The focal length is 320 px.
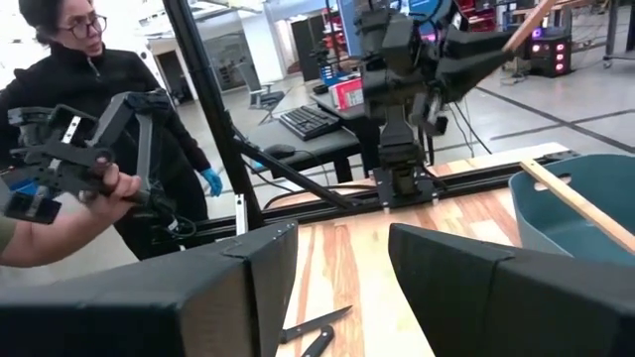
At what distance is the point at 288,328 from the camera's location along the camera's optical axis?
485mm

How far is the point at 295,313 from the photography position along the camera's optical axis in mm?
517

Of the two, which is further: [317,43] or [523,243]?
[317,43]

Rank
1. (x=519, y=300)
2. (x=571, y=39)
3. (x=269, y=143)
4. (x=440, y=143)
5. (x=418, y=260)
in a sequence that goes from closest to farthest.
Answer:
(x=519, y=300)
(x=418, y=260)
(x=269, y=143)
(x=440, y=143)
(x=571, y=39)

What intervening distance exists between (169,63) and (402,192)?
15.527 feet

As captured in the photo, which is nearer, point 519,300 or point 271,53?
point 519,300

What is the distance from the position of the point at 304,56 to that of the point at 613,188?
14.727 feet

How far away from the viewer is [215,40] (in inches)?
179.76

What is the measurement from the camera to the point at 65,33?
2.838 ft

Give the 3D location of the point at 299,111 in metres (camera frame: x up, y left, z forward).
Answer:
(0.303, 0.081, 1.428)

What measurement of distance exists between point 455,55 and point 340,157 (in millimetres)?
662

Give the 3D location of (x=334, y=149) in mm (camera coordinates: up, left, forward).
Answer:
(98, -55, 1027)

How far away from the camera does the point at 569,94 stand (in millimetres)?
3446

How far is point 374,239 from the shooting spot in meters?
0.647

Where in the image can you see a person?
[121, 186]

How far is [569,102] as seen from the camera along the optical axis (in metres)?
3.258

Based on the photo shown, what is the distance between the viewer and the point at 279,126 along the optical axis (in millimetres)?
1383

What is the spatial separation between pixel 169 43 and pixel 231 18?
932 millimetres
